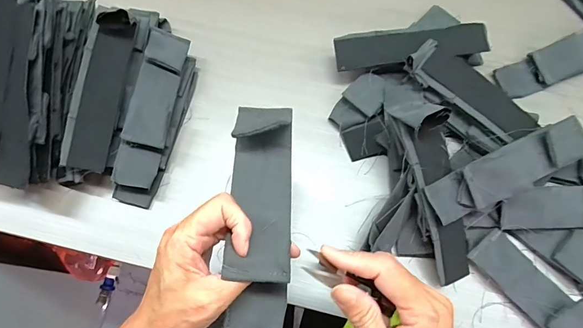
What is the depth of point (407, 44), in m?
0.428
